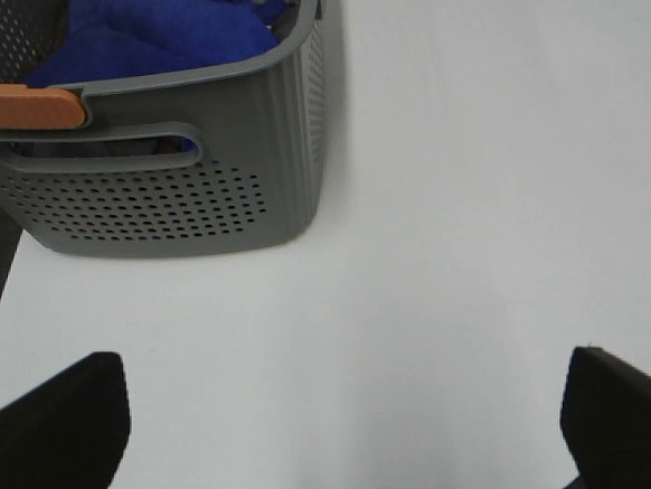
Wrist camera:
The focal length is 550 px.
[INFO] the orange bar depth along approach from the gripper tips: 0.190 m
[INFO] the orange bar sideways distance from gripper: left by 0.154 m
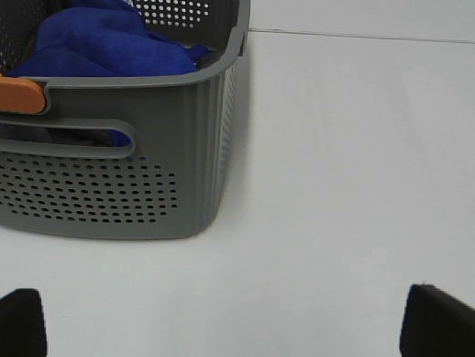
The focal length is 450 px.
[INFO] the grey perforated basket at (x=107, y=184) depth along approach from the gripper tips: 0.244 m
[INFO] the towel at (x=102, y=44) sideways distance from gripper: left by 0.120 m
